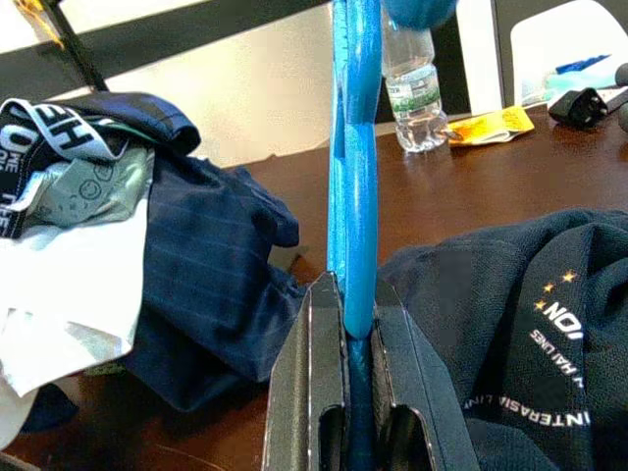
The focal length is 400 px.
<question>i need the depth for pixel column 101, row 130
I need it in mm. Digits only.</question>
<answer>299</answer>
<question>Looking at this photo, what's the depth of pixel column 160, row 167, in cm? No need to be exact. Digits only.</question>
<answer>33</answer>
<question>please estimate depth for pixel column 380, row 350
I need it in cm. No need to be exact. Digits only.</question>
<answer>8</answer>
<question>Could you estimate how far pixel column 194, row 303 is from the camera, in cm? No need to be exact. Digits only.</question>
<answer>27</answer>
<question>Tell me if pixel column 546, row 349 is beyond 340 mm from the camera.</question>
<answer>No</answer>
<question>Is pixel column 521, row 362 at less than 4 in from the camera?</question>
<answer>No</answer>
